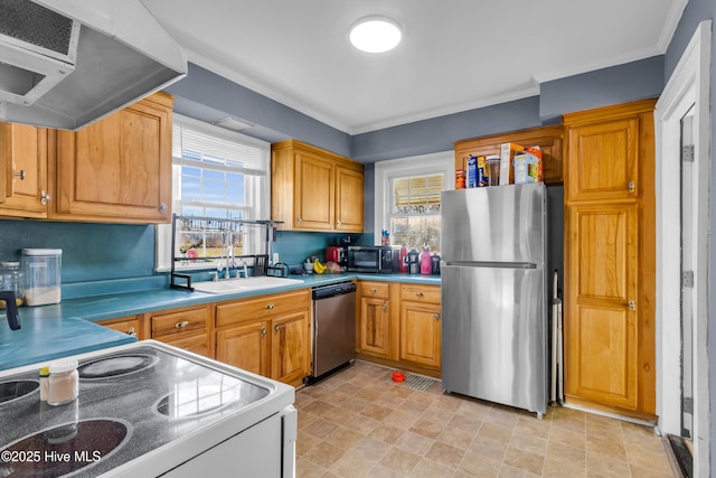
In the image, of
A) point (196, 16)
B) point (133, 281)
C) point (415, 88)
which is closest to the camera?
point (196, 16)

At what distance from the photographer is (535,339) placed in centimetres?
255

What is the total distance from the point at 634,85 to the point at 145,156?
128 inches

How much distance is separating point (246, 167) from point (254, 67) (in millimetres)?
989

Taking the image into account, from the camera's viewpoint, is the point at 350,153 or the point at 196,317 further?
the point at 350,153

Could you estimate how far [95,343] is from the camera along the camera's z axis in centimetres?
123

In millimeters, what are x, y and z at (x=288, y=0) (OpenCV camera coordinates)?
(-366, -1248, 1857)

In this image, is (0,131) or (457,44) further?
(457,44)

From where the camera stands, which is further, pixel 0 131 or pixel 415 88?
pixel 415 88

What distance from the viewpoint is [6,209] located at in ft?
5.23

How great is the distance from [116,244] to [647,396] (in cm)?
370

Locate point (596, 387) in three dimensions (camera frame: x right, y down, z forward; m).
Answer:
(1.73, 1.08, 2.56)

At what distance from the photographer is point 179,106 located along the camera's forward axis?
8.41 feet

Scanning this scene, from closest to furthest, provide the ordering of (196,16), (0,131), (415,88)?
(0,131) < (196,16) < (415,88)

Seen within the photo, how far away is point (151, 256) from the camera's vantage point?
8.34 ft

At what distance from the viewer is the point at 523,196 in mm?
2572

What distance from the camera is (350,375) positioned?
3309 millimetres

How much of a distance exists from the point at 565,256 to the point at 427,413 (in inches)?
61.5

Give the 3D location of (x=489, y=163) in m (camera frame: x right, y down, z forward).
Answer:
(1.08, -0.62, 2.92)

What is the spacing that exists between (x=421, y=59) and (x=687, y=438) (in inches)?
116

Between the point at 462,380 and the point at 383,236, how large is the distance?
5.94 ft

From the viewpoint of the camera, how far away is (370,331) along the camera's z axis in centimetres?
356

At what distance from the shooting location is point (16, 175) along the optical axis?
1632 mm
